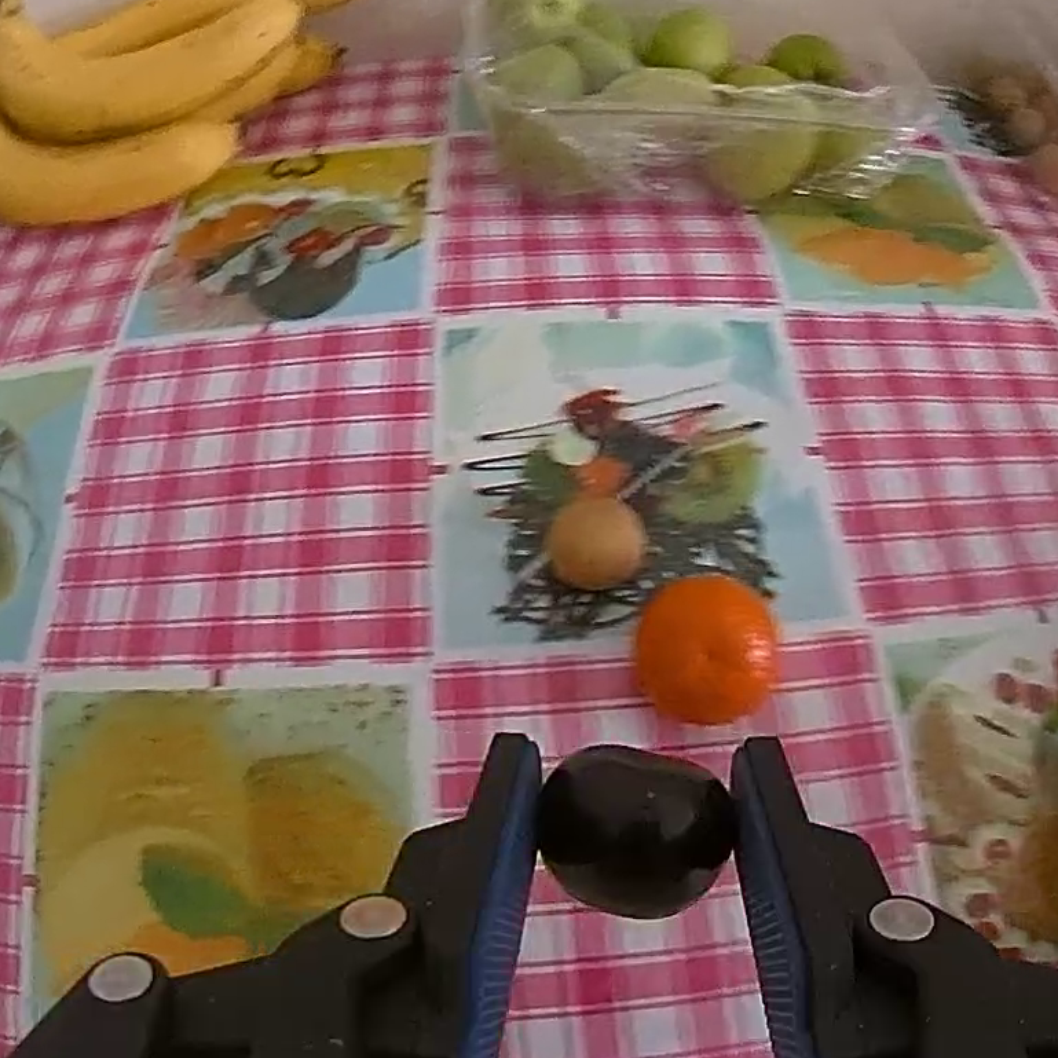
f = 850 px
which is nearer, the tangerine at column 706, row 637 or the dark cherry at column 637, row 830
the dark cherry
What's the actual width across the tangerine at column 706, row 637 in centimeters?
~3 cm
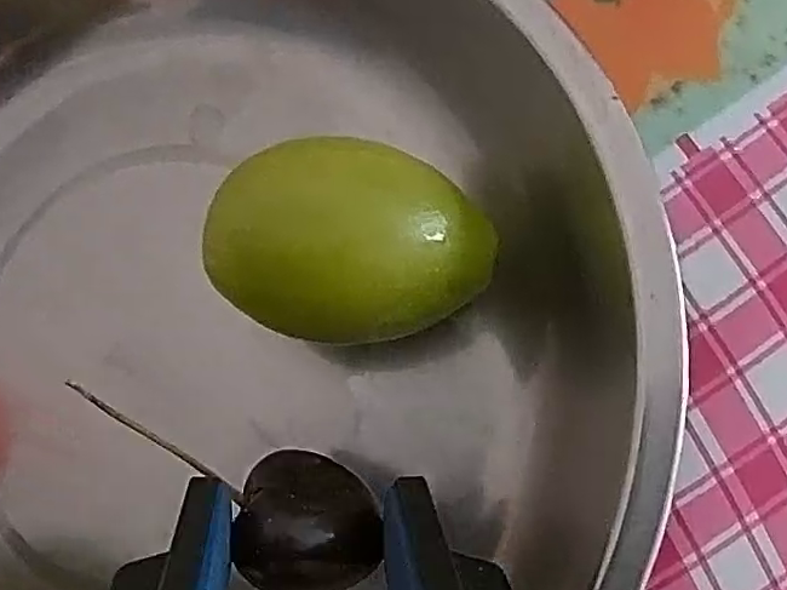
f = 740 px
which is nearer, the steel bowl at column 9, row 201 or the dark cherry at column 304, row 523
the dark cherry
What's the actual width across the green fruit at column 332, row 239 in centimeters?
~4 cm
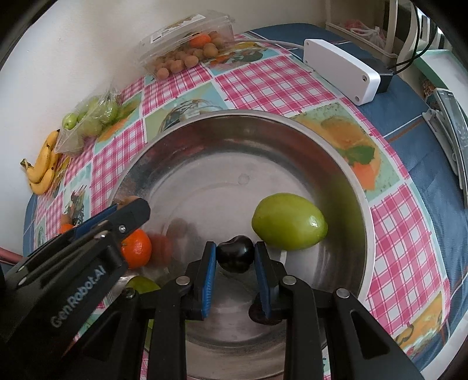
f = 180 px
which is nearer, the orange at column 137, row 245 or the green fruit at column 286, row 221
the green fruit
